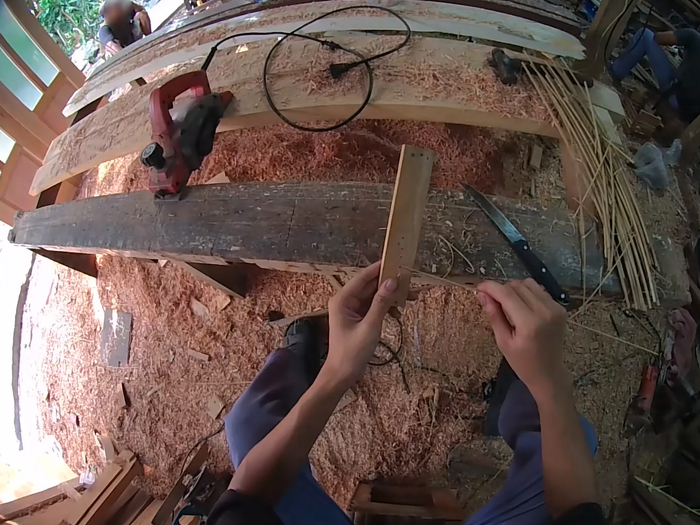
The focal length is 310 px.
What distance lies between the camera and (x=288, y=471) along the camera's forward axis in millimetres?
321

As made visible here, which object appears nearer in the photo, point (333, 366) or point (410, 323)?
point (333, 366)

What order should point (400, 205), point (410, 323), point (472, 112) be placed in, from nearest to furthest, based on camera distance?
point (400, 205) < point (472, 112) < point (410, 323)

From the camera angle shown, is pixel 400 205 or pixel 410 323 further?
pixel 410 323

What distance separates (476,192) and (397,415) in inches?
26.81

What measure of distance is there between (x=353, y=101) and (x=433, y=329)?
0.65 m

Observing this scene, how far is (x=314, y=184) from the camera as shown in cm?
45.1

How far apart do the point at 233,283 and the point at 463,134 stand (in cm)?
88.7

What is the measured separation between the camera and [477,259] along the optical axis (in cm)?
37.8

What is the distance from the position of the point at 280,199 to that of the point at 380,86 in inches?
11.46

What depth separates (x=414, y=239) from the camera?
13.25 inches

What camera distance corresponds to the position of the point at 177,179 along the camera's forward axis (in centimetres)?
45.9

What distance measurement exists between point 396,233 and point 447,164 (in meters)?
0.72

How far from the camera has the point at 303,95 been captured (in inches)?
20.77

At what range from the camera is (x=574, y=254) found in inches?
14.26

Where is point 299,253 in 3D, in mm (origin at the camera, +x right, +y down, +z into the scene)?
(-69, -13, 415)

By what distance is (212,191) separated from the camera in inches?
18.72

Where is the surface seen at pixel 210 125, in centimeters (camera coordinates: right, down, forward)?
(-26.1, -25.4, 48.7)

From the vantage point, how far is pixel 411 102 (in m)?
0.49

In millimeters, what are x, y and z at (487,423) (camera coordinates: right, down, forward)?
(405, 481, 759)

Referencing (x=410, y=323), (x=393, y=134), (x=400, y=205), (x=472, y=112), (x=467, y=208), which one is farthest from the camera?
(x=393, y=134)

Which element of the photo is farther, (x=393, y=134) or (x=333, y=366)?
(x=393, y=134)

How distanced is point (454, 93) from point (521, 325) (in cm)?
44.0
